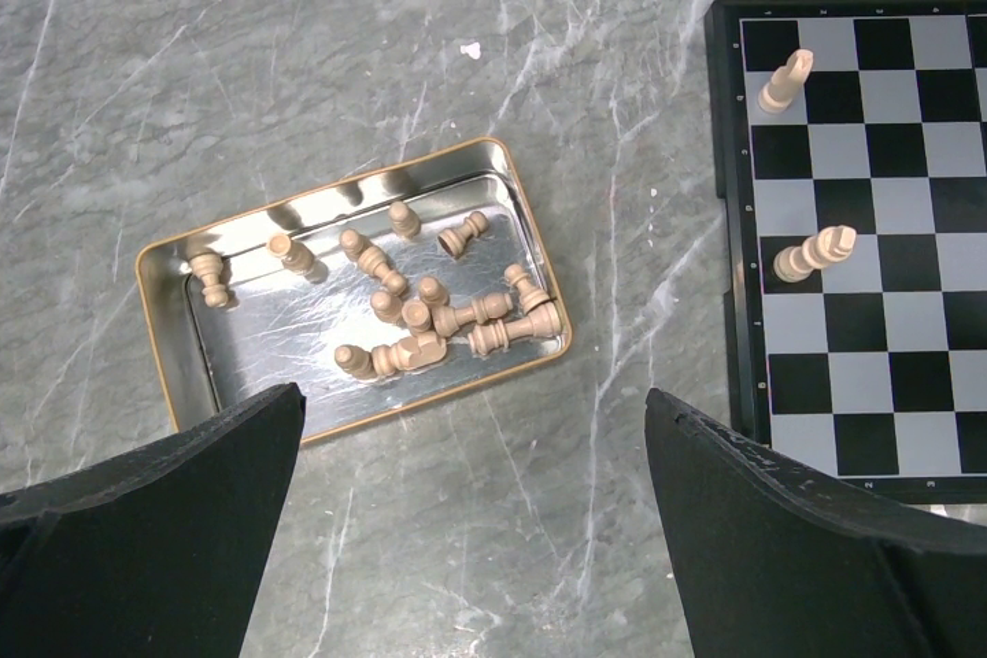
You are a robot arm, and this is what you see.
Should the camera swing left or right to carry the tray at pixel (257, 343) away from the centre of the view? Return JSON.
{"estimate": "right"}
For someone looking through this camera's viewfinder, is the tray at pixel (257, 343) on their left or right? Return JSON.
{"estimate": "left"}
